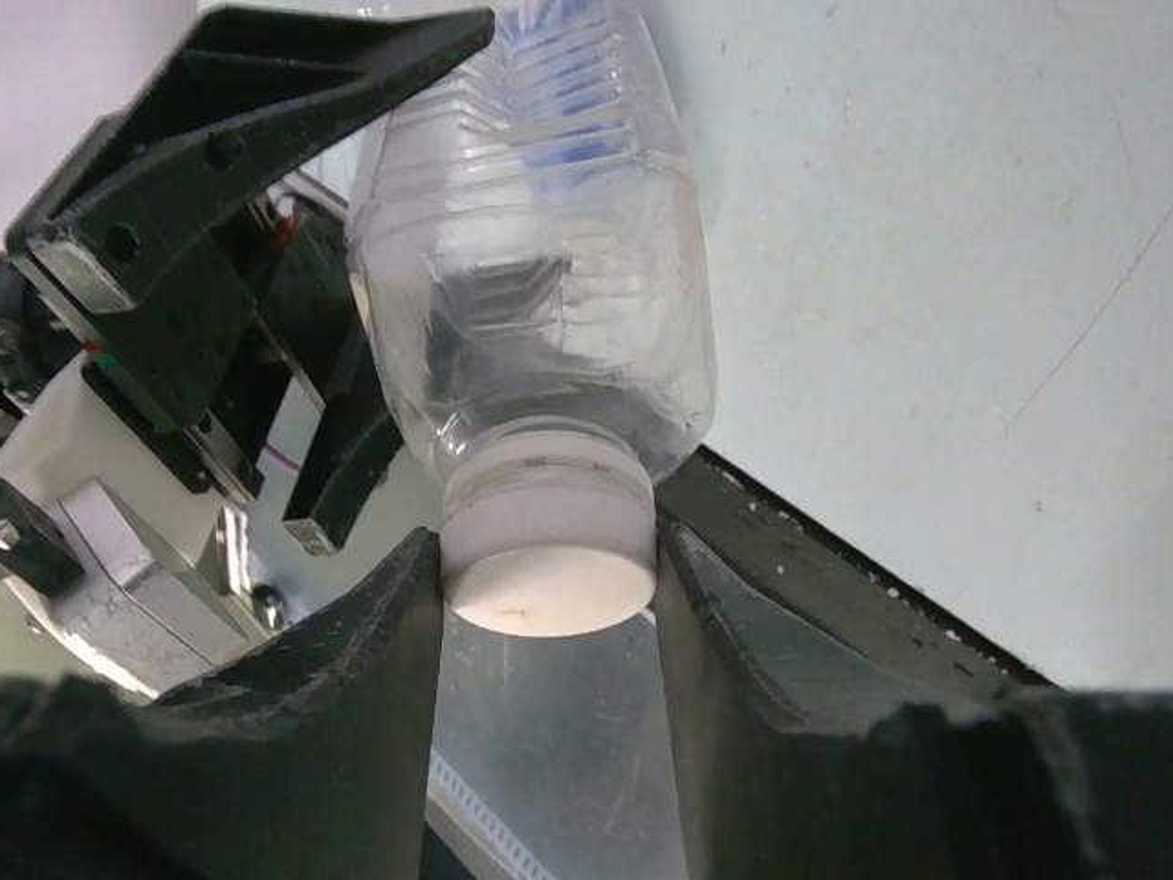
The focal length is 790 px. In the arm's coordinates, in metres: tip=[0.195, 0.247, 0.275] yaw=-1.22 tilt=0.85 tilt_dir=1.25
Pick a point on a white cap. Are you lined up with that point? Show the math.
White cap: at (550, 552)
Where the gripper would land if lowered straight down: (550, 535)
Gap right in the picture ≈ 0.009 m
Gap up in the picture ≈ 0.004 m
Picture right, in the arm's axes = (cos(yaw), sin(yaw)) = (cos(-1.22), sin(-1.22)) = (0.344, -0.939)
Picture up, in the arm's axes = (-sin(yaw), cos(yaw)) = (0.939, 0.344)
Move = gap right × picture right + gap up × picture up = 0.009 × (0.344, -0.939) + 0.004 × (0.939, 0.344) = (0.007, -0.007) m
New position = tip + move = (0.195, 0.247) + (0.007, -0.007) = (0.202, 0.240) m
Distance to move = √(0.007² + (-0.007)²) = 0.010 m
Lined up (within 0.02 m)? 0.010 < 0.02, so yes
